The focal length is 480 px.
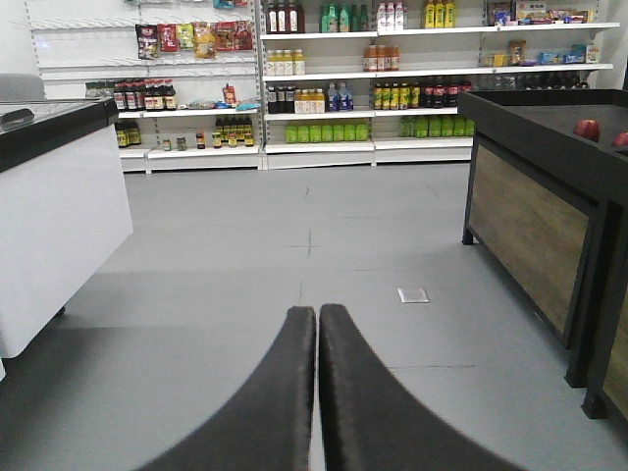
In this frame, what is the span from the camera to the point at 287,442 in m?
0.06

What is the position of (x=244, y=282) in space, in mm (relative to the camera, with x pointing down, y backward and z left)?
(281, -2187, 299)

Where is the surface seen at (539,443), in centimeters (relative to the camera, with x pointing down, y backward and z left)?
(59.3, -129.8, -60.6)

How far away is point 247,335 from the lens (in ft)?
5.92

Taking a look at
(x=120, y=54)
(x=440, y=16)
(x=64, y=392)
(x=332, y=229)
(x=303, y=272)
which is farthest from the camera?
(x=120, y=54)

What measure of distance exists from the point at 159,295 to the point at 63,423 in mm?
728

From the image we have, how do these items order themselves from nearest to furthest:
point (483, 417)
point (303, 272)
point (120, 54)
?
point (483, 417) → point (303, 272) → point (120, 54)

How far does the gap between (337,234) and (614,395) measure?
1618mm

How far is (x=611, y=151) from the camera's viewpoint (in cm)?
115.3

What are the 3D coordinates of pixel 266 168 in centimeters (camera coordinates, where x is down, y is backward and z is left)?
(-42.8, -401.7, 37.2)

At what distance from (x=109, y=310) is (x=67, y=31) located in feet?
9.93

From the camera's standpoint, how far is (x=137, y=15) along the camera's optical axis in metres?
3.97

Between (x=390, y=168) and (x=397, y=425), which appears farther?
(x=390, y=168)

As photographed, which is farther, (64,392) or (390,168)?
(390,168)

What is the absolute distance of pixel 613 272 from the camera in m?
1.24

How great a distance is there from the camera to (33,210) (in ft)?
4.14

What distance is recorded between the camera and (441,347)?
1697 mm

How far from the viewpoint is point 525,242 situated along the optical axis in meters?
1.78

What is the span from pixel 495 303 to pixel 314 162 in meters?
2.32

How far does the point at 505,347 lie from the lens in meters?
1.68

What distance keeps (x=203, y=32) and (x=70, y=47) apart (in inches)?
44.66

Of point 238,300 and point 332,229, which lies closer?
point 238,300

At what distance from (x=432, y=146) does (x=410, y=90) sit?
490 mm
